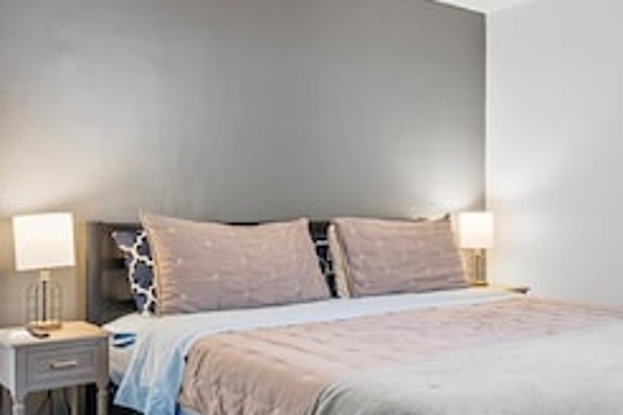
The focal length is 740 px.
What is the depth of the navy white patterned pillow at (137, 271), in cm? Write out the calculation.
Edge pixels: (127, 228), (153, 314)
True size ~ 39.8 cm
Size in the image = sqrt((153 - 127)**2 + (314 - 228)**2) = 90 px
Depth = focal length * true size / size in the image = 740 * 39.8 / 90 = 327.2 cm
